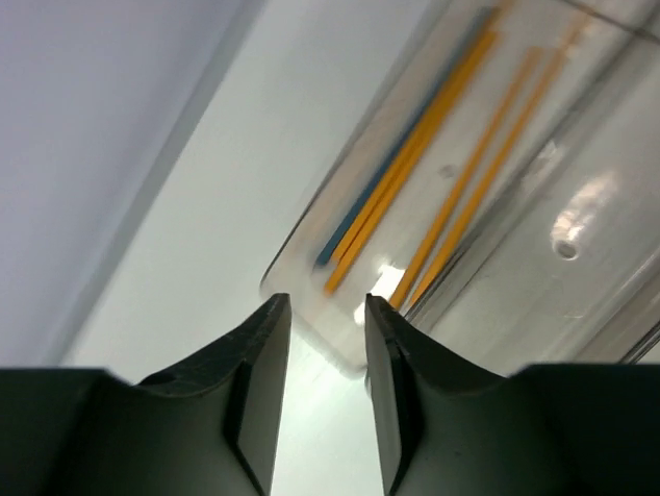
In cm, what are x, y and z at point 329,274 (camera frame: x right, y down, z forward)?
(0.0, 1.8, 28.2)

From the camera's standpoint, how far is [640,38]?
20.7 centimetres

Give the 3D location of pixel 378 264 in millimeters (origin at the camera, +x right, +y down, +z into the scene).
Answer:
(32, 10, 269)

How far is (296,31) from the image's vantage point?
0.292m

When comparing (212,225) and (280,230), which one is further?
(212,225)

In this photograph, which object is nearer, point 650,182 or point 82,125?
point 650,182

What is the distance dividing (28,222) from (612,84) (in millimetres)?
409

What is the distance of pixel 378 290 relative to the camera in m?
0.269

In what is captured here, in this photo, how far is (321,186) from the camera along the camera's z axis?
28.5cm

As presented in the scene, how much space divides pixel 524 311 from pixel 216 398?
0.708 ft

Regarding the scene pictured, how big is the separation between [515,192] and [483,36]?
94 millimetres

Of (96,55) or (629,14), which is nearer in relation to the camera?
(629,14)

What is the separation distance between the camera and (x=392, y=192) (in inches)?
10.37

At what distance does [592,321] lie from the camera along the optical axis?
0.725 ft

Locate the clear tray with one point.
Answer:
(346, 347)

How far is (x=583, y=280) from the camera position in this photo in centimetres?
22.2

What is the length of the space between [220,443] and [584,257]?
22.3 centimetres

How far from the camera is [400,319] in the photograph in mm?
114
